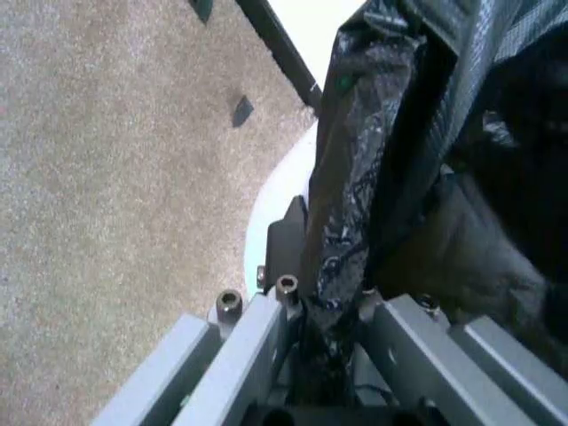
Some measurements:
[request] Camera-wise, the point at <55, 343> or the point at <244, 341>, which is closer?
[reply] point at <244, 341>
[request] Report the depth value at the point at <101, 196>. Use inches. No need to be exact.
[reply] 15
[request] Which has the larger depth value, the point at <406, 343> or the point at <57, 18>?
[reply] point at <57, 18>
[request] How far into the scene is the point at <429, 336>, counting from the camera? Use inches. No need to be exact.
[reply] 3
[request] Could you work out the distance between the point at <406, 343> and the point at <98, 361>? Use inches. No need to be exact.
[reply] 17
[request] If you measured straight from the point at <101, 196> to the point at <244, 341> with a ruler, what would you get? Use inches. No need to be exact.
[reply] 15
